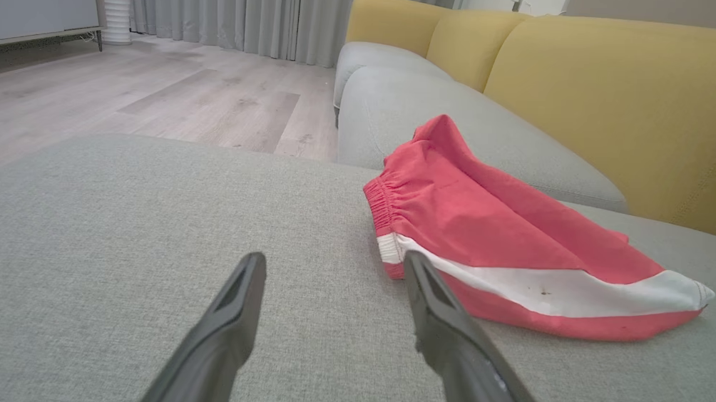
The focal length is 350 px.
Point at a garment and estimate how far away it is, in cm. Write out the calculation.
Position in the image: (543, 273)
Edge pixels: (382, 172), (637, 339)
Apparent size = √((637 − 382)² + (339 − 172)²) = 305 px
Real size ≈ 22.4 cm
Distance from the camera = focal length × real size / apparent size = 350 × 22.4 / 305 = 25.7 cm
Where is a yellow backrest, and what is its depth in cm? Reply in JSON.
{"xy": [657, 96], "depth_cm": 71.2}
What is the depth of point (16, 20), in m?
1.691
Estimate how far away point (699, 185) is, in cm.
62.3
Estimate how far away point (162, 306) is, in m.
0.215
